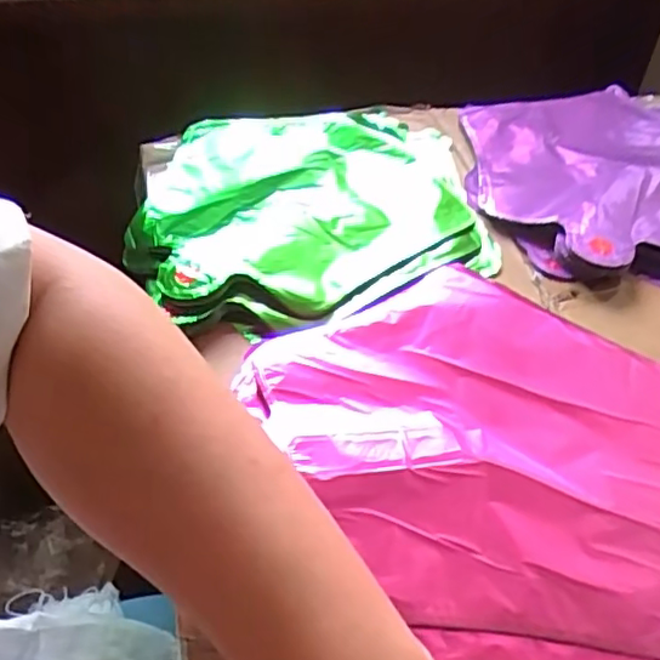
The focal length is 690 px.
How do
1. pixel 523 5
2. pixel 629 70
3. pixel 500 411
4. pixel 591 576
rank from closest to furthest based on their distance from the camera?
pixel 591 576, pixel 500 411, pixel 523 5, pixel 629 70

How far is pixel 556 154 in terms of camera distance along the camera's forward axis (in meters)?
0.583

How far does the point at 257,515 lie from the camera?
0.237 metres

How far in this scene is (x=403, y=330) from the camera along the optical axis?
419mm

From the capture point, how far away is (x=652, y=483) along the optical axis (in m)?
0.347

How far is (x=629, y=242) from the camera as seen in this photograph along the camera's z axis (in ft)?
1.565

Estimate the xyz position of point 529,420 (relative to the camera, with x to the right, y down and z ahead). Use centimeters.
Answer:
(10.6, 4.8, 37.0)

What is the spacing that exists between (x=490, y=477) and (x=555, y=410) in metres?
0.060

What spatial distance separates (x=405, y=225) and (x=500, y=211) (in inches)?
3.14

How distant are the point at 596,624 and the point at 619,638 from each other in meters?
0.010

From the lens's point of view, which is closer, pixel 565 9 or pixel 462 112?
pixel 462 112

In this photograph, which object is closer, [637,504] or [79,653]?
[637,504]

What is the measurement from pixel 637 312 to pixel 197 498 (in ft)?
1.129

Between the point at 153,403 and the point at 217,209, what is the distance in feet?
0.925

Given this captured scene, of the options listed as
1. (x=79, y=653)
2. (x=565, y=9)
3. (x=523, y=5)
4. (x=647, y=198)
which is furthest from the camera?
(x=565, y=9)

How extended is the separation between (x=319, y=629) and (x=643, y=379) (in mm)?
261

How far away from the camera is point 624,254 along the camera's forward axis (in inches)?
18.32

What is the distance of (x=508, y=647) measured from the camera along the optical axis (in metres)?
0.294

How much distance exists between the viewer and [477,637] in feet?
0.969

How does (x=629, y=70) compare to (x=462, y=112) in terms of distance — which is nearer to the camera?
(x=462, y=112)

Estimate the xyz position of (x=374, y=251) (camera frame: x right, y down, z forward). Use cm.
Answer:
(3.0, -5.3, 46.5)

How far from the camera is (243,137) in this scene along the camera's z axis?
0.636 m

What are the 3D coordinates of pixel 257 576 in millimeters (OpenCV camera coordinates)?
(-24, 82, 229)
